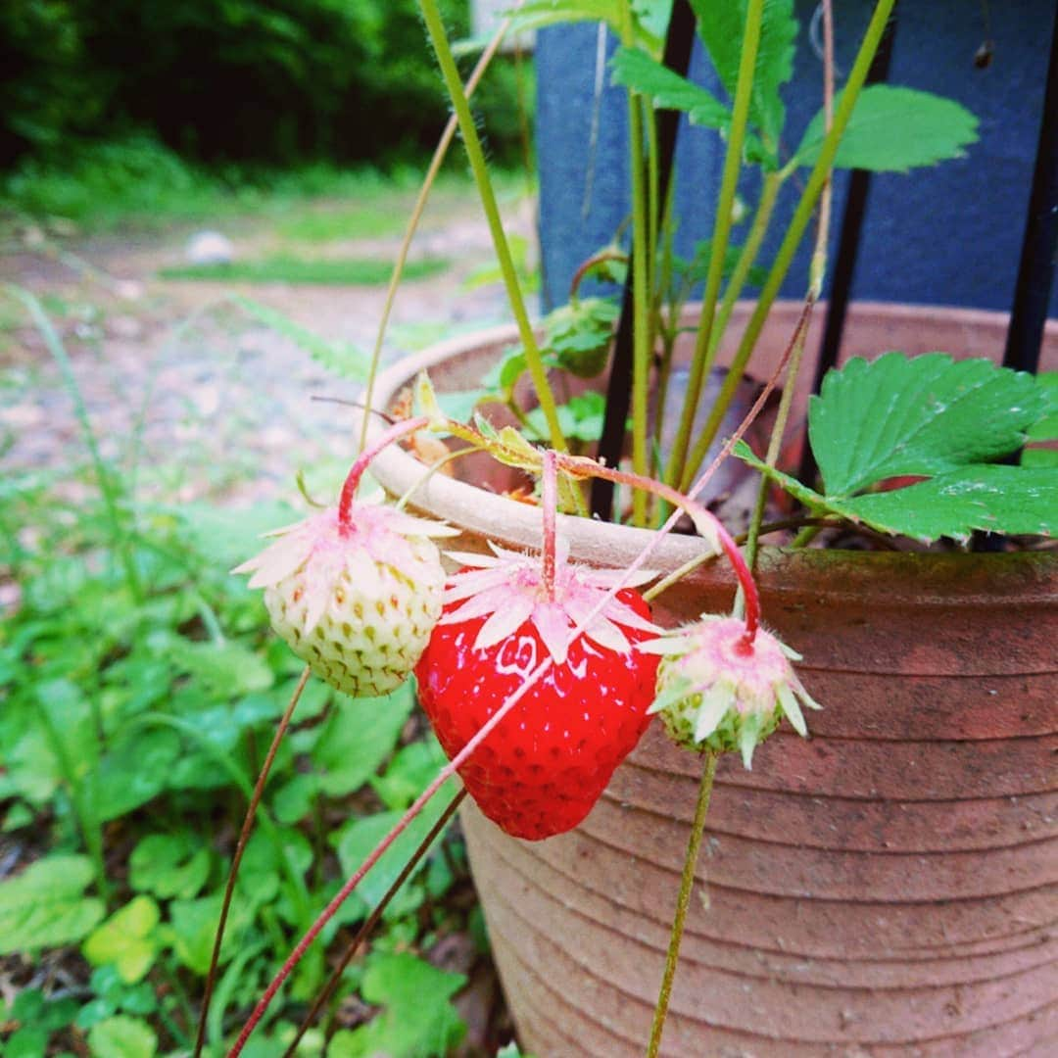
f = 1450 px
| physical length of the strawberry calyx at (x=342, y=551) | 26 mm |
| the red strawberry at (x=556, y=708)/the green leaf at (x=916, y=418) farther from lens | the green leaf |
| the white unripe strawberry at (x=354, y=593) grasp width | 21 mm |
| the red strawberry at (x=556, y=708) - width | 28 mm |
| the white unripe strawberry at (x=354, y=593) camera range | 161 mm |
